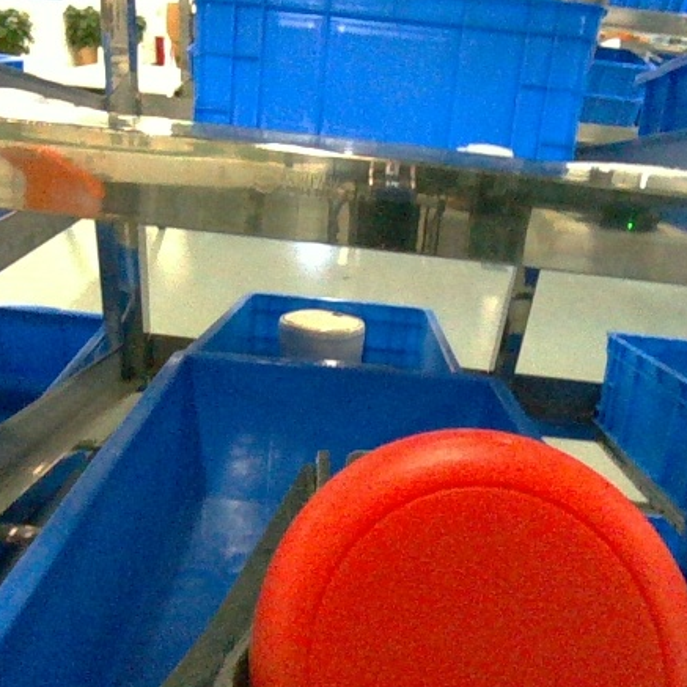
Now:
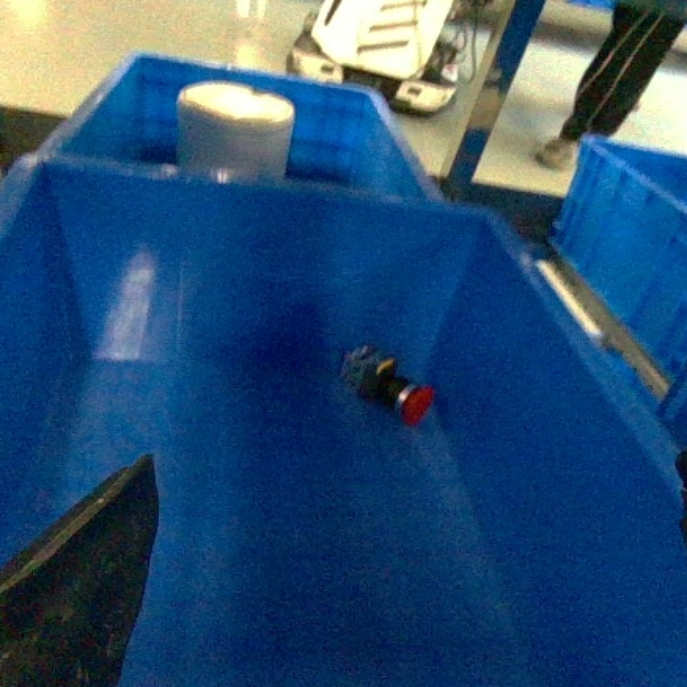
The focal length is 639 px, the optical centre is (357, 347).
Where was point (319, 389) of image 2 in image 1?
hidden
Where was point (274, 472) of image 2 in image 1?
hidden
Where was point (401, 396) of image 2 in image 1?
hidden
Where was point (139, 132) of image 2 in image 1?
[251, 346]
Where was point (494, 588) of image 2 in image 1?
hidden
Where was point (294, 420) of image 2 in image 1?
hidden
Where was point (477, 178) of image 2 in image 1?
[520, 371]
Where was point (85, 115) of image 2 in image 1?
[216, 329]
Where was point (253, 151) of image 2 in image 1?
[334, 354]
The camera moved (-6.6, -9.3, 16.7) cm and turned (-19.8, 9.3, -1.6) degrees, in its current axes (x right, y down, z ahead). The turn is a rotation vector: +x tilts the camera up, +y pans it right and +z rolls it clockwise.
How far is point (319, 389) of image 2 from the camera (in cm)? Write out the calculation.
In image 1: hidden, so can't triangulate
Depth by eye ≈ 55.2 cm
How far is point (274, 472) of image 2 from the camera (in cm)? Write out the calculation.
In image 1: hidden, so can't triangulate
Depth by eye ≈ 47.6 cm
